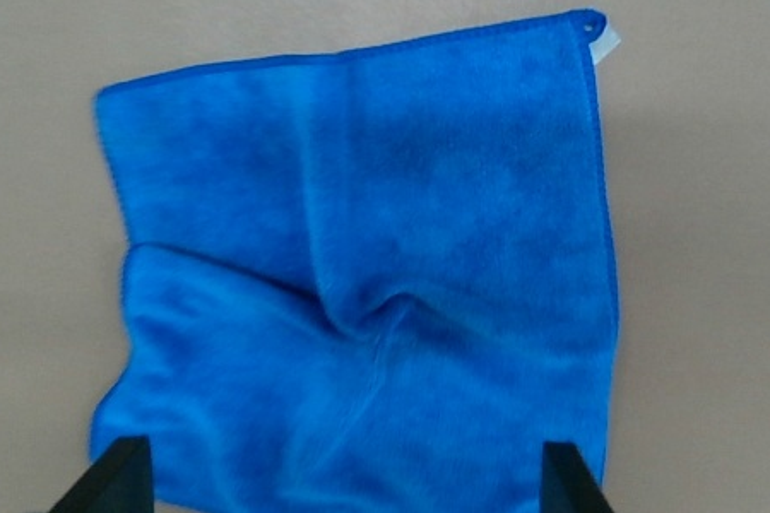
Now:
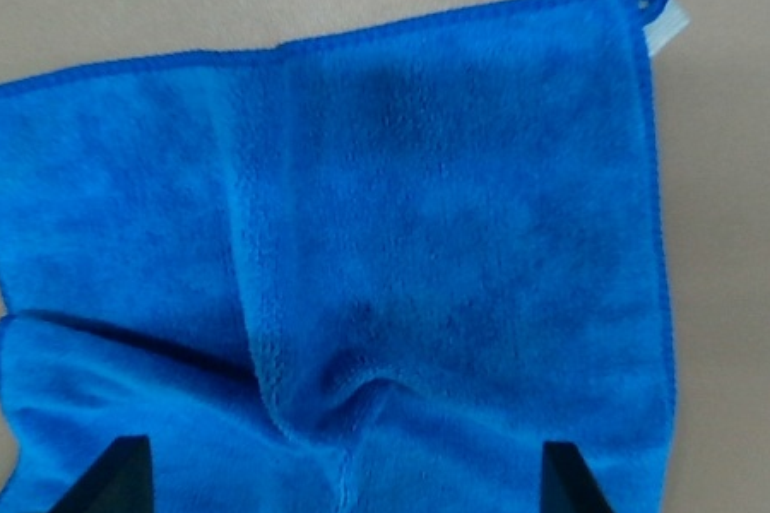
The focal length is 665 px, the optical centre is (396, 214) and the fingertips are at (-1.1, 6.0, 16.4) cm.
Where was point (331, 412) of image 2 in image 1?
[368, 314]
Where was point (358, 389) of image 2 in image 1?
[387, 299]
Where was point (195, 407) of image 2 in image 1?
[265, 317]
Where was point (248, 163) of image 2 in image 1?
[315, 133]
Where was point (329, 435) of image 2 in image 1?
[366, 330]
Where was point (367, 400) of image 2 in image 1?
[393, 309]
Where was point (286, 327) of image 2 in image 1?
[340, 247]
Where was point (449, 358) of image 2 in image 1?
[452, 282]
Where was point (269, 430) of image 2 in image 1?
[322, 328]
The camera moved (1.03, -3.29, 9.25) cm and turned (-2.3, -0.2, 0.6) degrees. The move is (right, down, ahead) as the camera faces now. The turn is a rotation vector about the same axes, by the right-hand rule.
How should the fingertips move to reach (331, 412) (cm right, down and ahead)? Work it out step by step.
Match in image 1: (368, 314)
Lens distortion: small
With the camera's turn undone = (368, 314) rotated by (2.3, 0.2, -0.6) degrees = (371, 287)
Shift in y = 287 - 412 = -125 px
Pixels from centre = 287 - 214 = 73 px
Depth = (focal length * move down - pixels from centre * move ahead) / shift = (665 * (-3.29) - 73 * 9.25) / (-125) = (-2187.85 - 675.25) / (-125) = -2863.1 / (-125) = 22.9 cm
Right of the camera = (x - centre x) * depth / focal length = (331 - 396) * 22.9 / 665 = -2.2 cm
Down from the camera = (y - centre y) * depth / focal length = (412 - 214) * 22.9 / 665 = 6.8 cm
Offset = (right, down, depth) - fingertips = (-2.2, 6.8, 22.9) - (-1.1, 6.0, 16.4) = (-1.1, 0.8, 6.5) cm
Between the fingers? no
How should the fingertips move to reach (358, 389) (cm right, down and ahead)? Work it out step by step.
Match in image 1: (387, 299)
Lens distortion: small
With the camera's turn undone = (387, 299) rotated by (2.3, 0.2, -0.6) degrees = (390, 272)
Shift in y = 272 - 389 = -117 px
Pixels from centre = 272 - 214 = 58 px
Depth = (focal length * move down - pixels from centre * move ahead) / shift = (665 * (-3.29) - 58 * 9.25) / (-117) = (-2187.85 - 536.5) / (-117) = -2724.35 / (-117) = 23.3 cm
Right of the camera = (x - centre x) * depth / focal length = (358 - 396) * 23.3 / 665 = -1.3 cm
Down from the camera = (y - centre y) * depth / focal length = (389 - 214) * 23.3 / 665 = 6.1 cm
Offset = (right, down, depth) - fingertips = (-1.3, 6.1, 23.3) - (-1.1, 6.0, 16.4) = (-0.2, 0.1, 6.9) cm
Between the fingers? no
